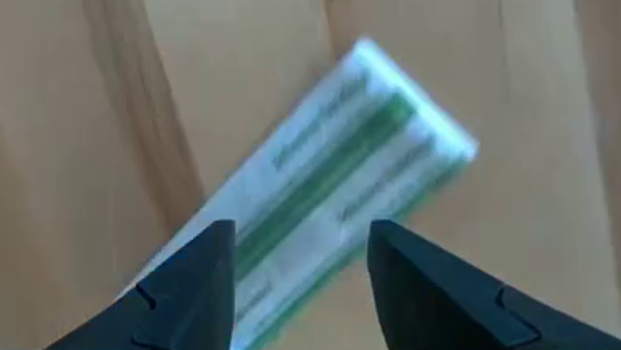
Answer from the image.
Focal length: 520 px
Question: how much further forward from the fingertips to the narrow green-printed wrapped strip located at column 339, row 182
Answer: about 0.016 metres

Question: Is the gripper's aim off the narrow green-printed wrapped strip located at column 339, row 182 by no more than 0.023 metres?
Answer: yes

